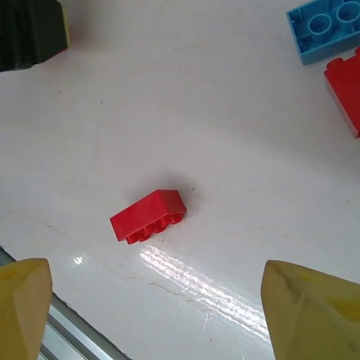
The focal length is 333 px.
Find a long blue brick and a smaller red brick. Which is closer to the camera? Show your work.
Long blue brick: at (354, 12), depth: about 19.5 cm
Smaller red brick: at (148, 215), depth: about 23.6 cm
Depths: 19.5 < 23.6
Answer: long blue brick
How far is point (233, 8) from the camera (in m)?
0.254
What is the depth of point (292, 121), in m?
0.223
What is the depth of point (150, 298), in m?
0.263
